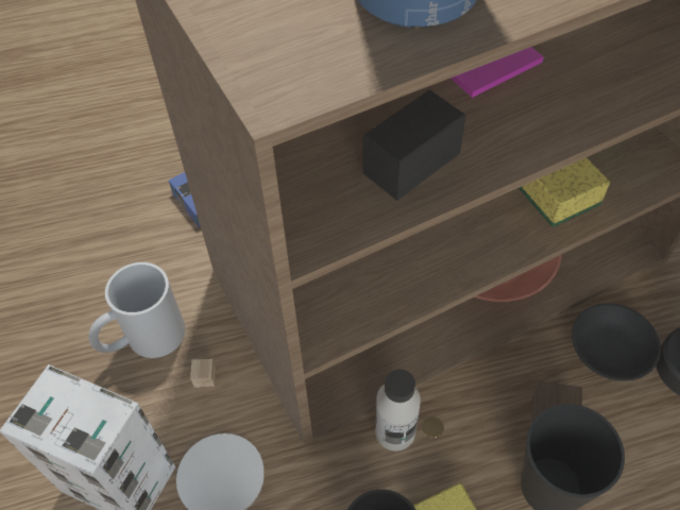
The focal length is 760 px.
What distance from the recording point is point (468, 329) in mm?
893

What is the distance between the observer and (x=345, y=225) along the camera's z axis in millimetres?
594

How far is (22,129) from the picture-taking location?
1.11 m

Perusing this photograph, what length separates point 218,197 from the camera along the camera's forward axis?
65.6 centimetres

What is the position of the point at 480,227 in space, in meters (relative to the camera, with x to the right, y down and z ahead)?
(0.147, -0.028, 0.784)

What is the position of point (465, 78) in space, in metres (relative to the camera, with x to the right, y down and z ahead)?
(0.114, -0.160, 0.679)

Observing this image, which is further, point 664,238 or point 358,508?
point 664,238

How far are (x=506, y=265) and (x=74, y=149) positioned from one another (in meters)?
0.66

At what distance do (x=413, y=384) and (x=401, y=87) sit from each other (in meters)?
0.35

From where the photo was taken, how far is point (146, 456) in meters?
0.73

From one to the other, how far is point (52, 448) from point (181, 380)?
229 mm

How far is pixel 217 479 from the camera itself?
804 millimetres

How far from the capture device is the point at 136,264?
0.85 meters

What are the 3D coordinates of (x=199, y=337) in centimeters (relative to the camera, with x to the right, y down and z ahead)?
(-16.8, 9.8, 90.8)

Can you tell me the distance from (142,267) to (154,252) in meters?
0.13

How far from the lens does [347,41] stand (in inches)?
19.00

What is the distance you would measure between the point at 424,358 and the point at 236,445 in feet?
0.76

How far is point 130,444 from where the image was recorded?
27.31 inches

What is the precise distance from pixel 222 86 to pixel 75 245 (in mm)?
601

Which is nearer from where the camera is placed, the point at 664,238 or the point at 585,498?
the point at 585,498
